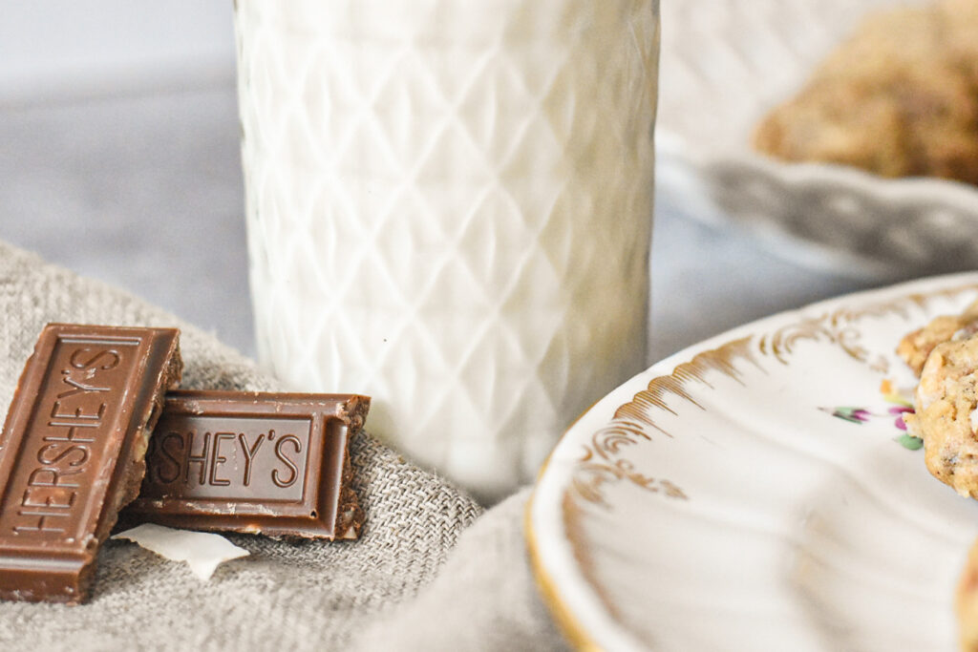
The chocolate bar piece @ x=253, y=463 is roughly 0.021 m across.
Measured end to end, the coconut flake is approximately 0.020 m.
